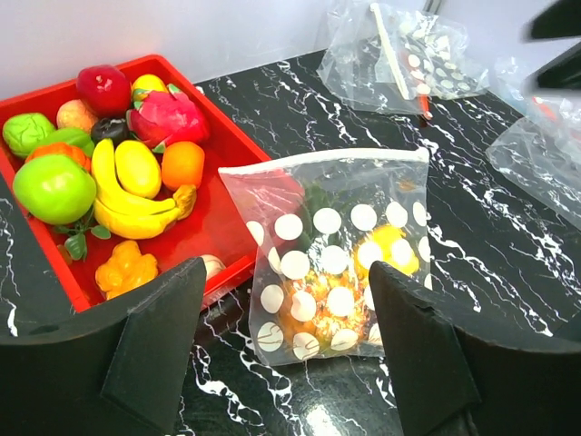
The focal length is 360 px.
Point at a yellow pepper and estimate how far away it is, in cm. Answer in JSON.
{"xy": [128, 270], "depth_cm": 43.3}
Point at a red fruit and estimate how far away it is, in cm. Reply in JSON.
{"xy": [103, 86], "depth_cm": 50.9}
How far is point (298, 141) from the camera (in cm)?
63.5
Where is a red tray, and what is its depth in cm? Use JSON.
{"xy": [214, 231], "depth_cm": 50.6}
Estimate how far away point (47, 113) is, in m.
0.550
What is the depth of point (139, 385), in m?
0.084
